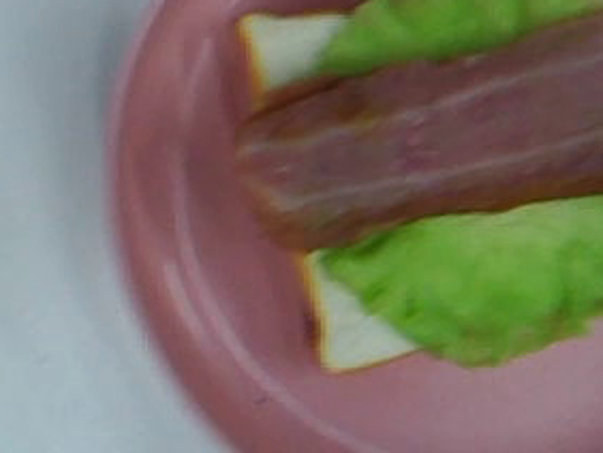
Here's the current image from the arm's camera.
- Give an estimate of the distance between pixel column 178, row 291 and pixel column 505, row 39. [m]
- A string stretched from pixel column 178, row 291 to pixel column 505, row 39 would measure 0.120m.
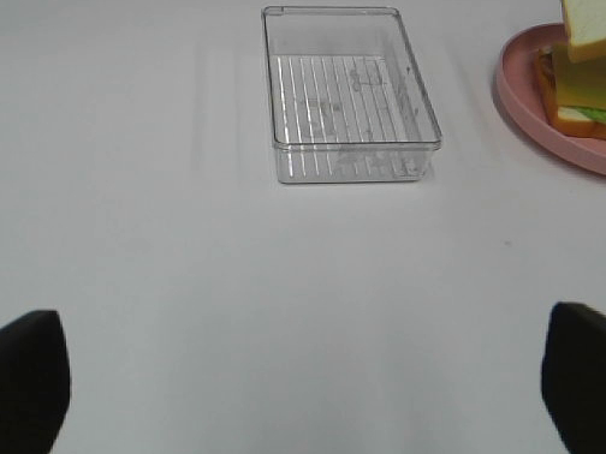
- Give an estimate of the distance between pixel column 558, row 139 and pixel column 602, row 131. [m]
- A string stretched from pixel column 558, row 139 to pixel column 602, row 131 would measure 0.054m.
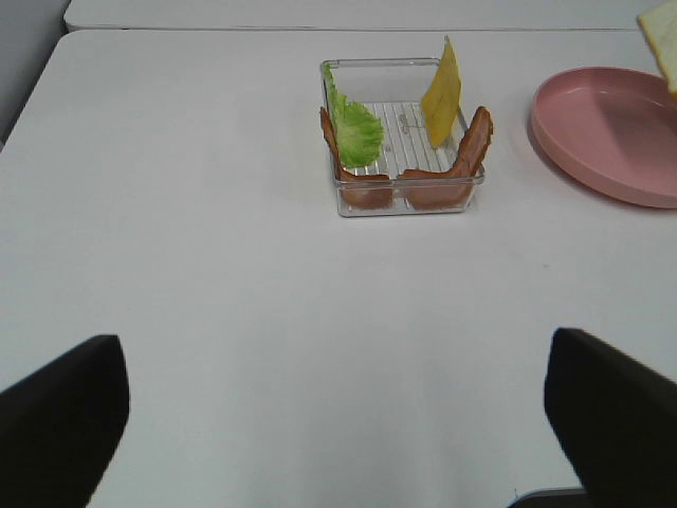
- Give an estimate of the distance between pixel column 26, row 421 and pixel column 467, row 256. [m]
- A string stretched from pixel column 26, row 421 to pixel column 467, row 256 would measure 0.409m.
